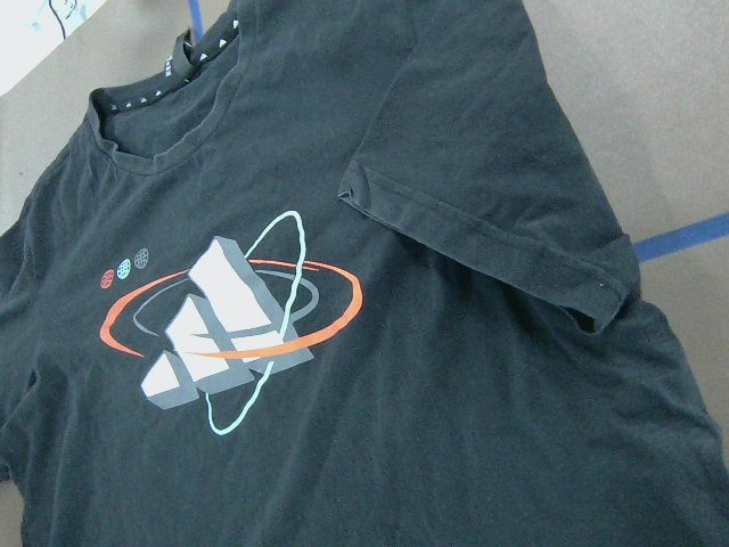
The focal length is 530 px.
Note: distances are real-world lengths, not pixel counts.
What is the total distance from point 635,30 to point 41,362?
533 millimetres

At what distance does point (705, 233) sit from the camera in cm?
24.3

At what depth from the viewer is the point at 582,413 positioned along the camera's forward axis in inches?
9.96

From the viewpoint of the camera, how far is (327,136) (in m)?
0.36

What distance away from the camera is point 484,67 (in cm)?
29.8

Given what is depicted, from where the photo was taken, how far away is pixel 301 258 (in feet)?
1.16

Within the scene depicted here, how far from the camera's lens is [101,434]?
0.43m

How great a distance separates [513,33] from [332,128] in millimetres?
127

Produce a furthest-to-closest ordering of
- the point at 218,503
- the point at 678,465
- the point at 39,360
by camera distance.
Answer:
the point at 39,360 > the point at 218,503 > the point at 678,465

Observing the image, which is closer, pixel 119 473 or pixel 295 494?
pixel 295 494

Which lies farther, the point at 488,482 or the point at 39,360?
the point at 39,360

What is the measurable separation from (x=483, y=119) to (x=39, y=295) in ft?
1.49

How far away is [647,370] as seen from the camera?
23.8 cm

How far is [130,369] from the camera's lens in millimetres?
427

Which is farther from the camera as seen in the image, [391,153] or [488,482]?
[391,153]

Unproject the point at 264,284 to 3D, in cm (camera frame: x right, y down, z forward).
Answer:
(-7.0, 0.9, 36.7)

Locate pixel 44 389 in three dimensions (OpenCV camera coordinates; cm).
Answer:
(-29.1, 10.6, 47.6)

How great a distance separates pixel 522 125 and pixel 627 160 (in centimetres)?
5.4

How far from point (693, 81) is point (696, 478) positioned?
184 millimetres

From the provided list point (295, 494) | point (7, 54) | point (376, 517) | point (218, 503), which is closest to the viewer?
point (376, 517)

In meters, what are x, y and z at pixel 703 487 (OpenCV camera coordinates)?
(0.144, 0.092, 0.224)

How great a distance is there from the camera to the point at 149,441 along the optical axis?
40.5 cm

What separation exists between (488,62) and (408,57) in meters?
0.06
